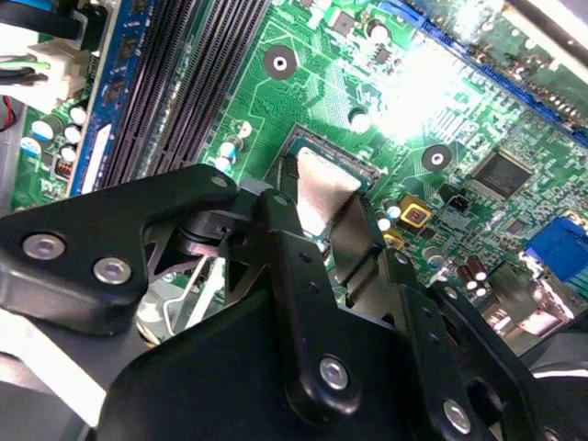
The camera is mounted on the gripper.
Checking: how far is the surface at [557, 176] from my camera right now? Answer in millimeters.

Approximately 156 millimeters

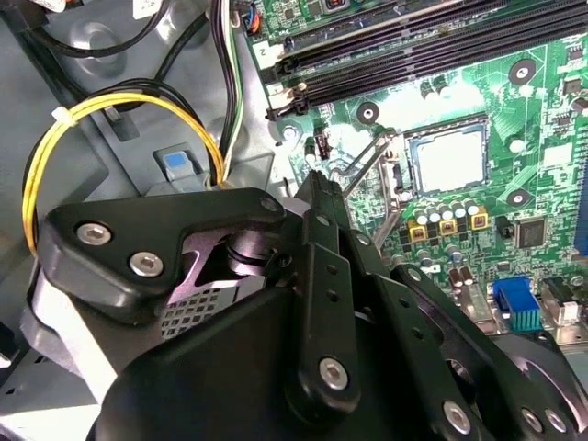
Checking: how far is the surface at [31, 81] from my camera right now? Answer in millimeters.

Approximately 184 millimeters

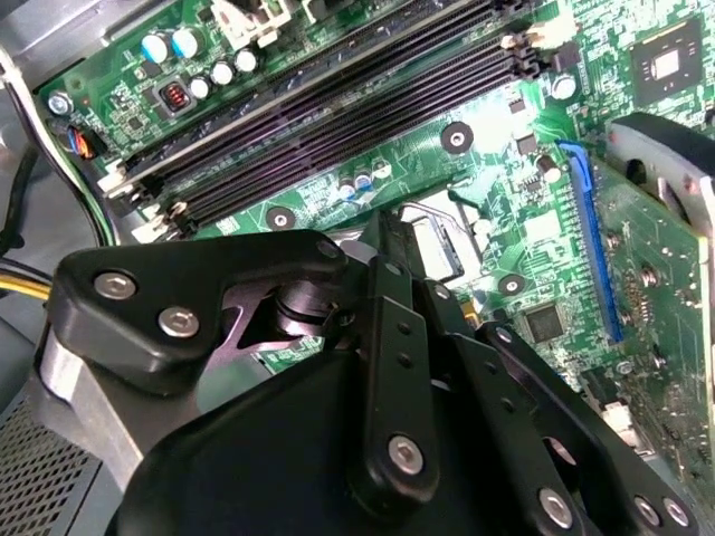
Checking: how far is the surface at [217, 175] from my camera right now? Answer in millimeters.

Approximately 166 millimeters

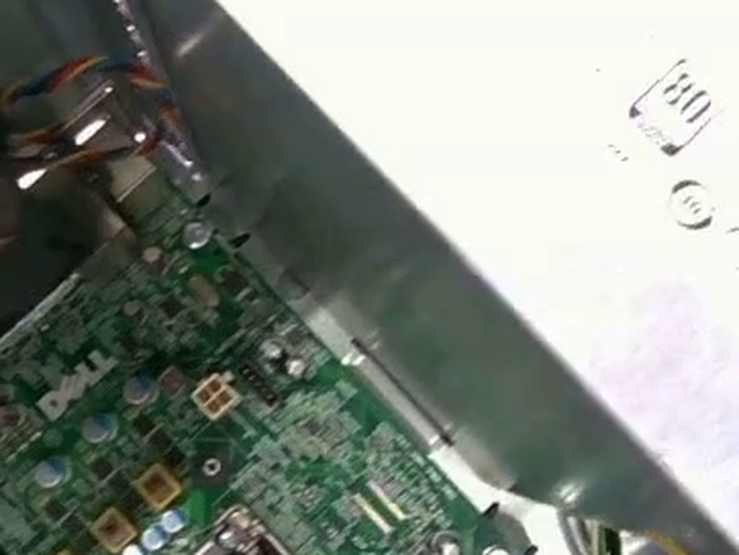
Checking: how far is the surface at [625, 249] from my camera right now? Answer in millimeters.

Approximately 108 millimeters

